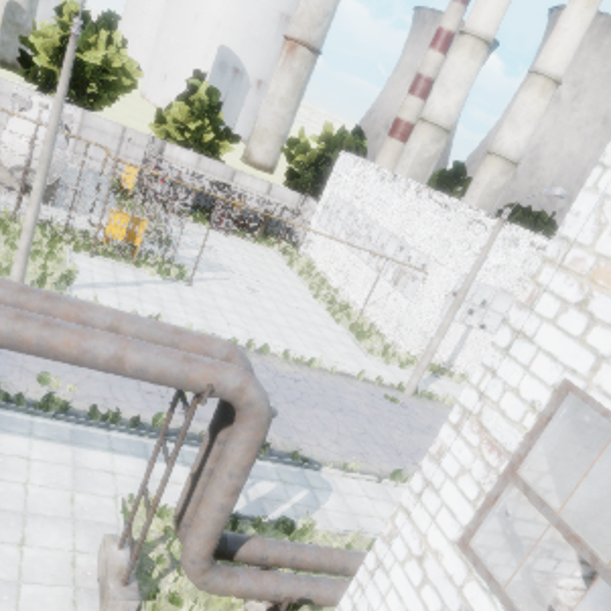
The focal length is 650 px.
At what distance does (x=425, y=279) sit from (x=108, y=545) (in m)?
26.8

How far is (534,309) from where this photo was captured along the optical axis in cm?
702

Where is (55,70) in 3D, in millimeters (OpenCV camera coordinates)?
(-17745, -16107, 48119)

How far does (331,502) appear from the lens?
18250 millimetres

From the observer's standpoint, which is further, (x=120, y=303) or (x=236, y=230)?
(x=236, y=230)

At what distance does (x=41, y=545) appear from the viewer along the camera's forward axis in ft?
39.2

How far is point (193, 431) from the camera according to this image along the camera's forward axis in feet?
61.7

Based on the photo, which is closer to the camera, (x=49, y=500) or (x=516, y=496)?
(x=516, y=496)

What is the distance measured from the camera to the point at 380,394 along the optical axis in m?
28.7

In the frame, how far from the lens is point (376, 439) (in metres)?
23.9

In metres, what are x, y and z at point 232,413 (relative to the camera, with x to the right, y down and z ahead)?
(-1.31, 1.95, 11.28)

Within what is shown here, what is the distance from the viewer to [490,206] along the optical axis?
5662 cm

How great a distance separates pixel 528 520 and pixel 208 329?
20465mm

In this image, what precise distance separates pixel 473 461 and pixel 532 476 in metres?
1.46

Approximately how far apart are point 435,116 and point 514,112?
721 centimetres

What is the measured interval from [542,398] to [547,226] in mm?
62476

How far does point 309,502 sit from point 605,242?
1307cm

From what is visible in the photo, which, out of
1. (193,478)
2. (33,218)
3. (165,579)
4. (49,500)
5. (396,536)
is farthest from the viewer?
(33,218)

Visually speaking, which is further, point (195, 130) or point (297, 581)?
point (195, 130)

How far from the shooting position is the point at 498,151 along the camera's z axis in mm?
55861

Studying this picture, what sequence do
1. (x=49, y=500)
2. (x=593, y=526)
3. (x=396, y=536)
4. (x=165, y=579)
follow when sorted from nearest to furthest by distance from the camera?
(x=396, y=536) → (x=593, y=526) → (x=165, y=579) → (x=49, y=500)

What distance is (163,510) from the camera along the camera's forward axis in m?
14.2

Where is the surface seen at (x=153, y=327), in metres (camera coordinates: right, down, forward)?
(-2.46, 0.41, 10.35)
